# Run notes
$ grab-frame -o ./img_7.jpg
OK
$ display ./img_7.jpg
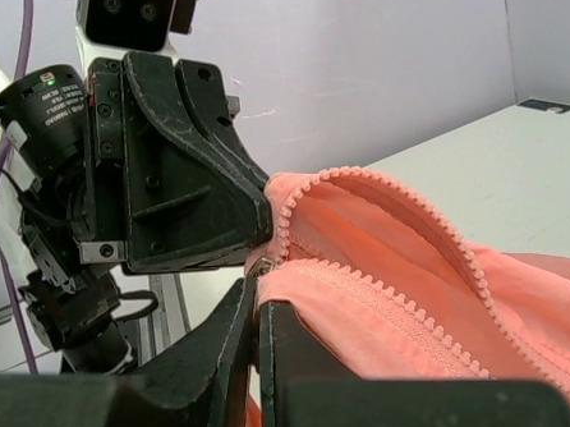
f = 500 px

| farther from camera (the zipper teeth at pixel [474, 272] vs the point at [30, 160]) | the point at [30, 160] |
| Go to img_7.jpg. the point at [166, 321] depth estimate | 0.630 metres |
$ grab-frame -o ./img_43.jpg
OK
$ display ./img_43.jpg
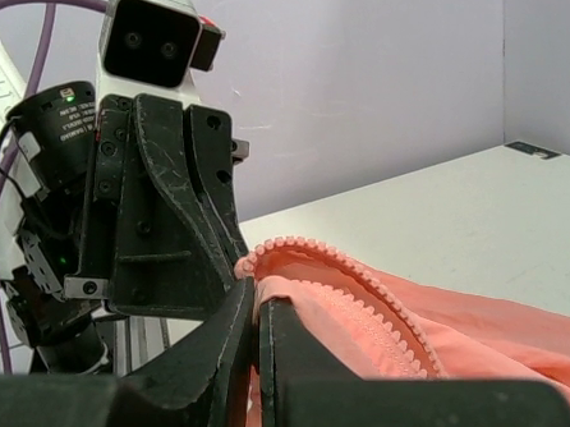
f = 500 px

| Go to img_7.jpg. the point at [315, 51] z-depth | 0.821 metres |
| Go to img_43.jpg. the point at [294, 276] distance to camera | 0.158 metres |
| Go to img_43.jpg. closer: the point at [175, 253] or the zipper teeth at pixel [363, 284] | the zipper teeth at pixel [363, 284] |
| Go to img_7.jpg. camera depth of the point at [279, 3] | 0.781 metres |
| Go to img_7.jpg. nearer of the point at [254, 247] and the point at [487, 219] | the point at [254, 247] |
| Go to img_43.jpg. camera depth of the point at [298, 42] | 0.807 metres |
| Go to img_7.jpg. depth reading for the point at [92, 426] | 0.031 metres |
